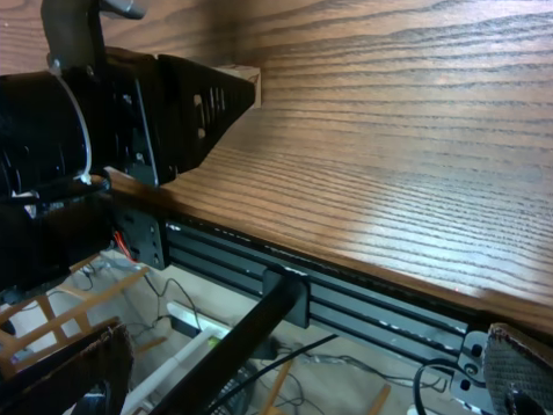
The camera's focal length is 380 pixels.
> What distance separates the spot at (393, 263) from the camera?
295 mm
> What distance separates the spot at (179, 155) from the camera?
226 mm
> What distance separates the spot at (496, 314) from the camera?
252 mm
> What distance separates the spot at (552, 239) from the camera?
224 mm
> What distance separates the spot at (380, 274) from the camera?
305 mm
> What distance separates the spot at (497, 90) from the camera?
212 mm
